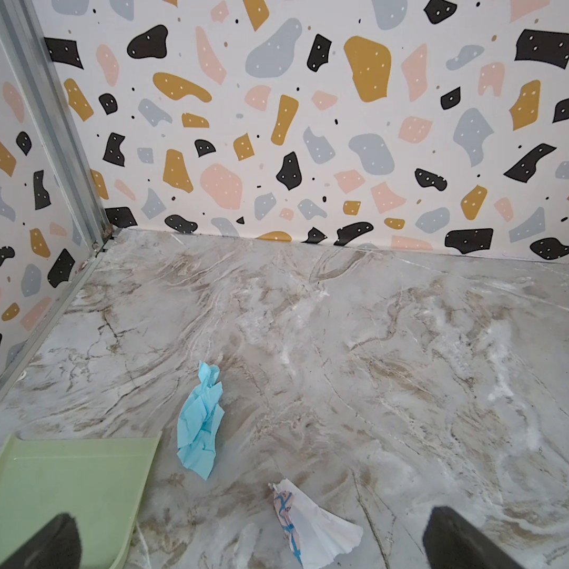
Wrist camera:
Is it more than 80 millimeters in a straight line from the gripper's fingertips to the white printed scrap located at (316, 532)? yes
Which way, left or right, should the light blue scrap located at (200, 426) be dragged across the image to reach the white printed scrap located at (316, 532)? right
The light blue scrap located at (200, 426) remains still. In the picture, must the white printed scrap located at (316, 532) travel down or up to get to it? up
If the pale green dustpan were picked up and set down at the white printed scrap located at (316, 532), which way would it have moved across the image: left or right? right
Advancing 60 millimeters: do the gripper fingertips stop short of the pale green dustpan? yes
